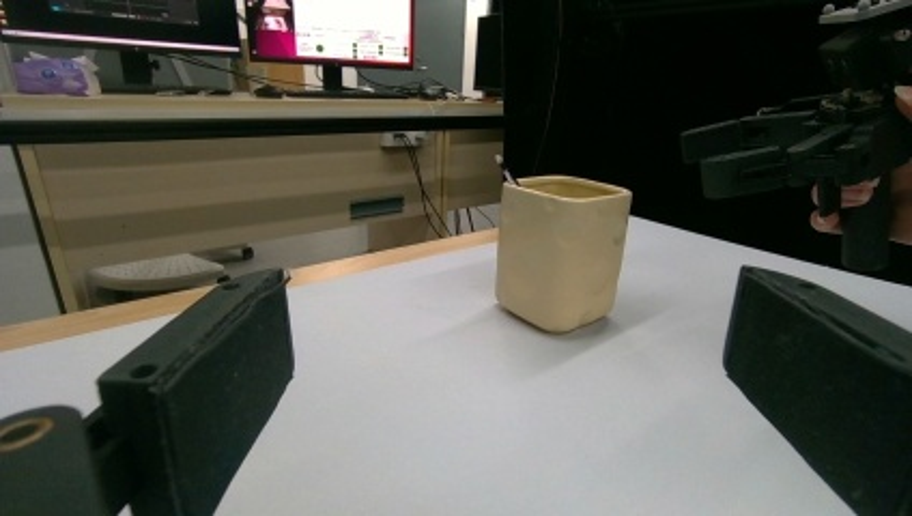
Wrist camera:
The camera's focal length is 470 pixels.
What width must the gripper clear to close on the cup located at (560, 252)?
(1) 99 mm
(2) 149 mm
1
